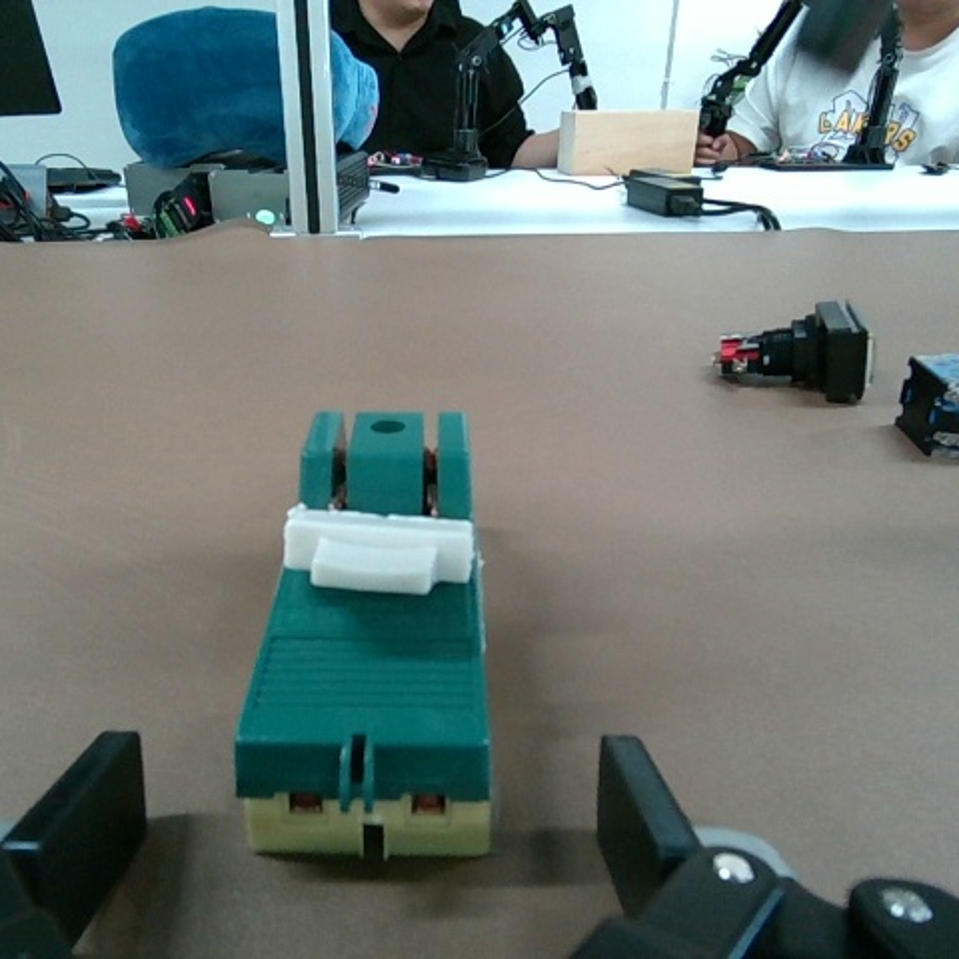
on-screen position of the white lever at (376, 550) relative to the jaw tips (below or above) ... above
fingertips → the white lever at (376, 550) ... 5.2 cm
